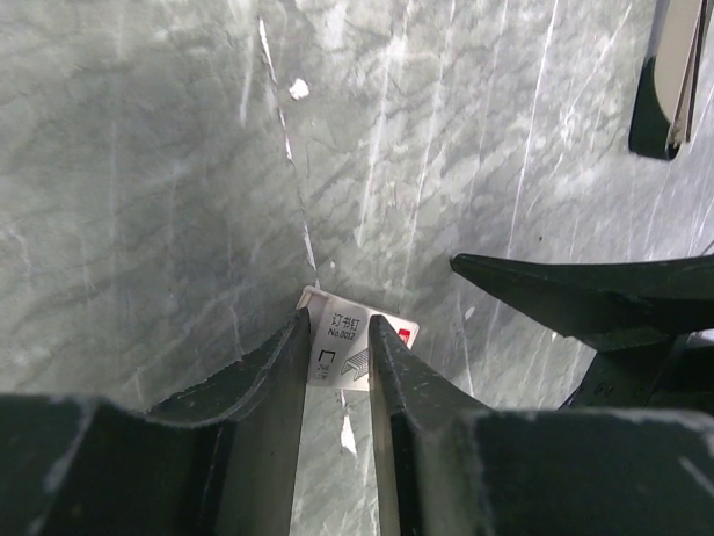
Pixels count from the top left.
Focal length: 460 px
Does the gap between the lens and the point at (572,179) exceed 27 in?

No

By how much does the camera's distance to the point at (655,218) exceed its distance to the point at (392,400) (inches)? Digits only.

12.0

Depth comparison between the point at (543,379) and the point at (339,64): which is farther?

point at (543,379)

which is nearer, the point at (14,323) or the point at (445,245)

point at (14,323)

